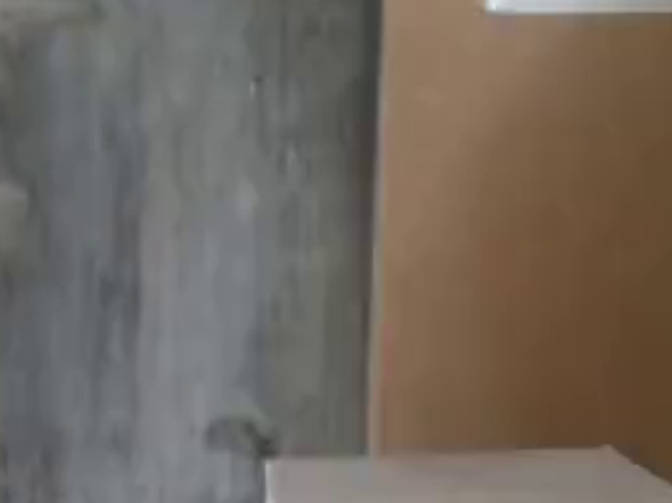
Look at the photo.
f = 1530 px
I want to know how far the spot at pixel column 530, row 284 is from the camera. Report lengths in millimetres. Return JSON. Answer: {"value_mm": 310}
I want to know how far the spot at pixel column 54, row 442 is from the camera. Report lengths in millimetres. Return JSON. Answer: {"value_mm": 376}
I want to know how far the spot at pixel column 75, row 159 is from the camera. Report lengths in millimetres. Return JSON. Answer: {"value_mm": 371}
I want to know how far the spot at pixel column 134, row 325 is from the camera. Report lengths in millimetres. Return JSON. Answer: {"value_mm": 375}
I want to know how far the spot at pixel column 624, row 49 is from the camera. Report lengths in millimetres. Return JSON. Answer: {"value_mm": 307}
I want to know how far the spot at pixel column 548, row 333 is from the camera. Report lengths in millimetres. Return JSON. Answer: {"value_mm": 311}
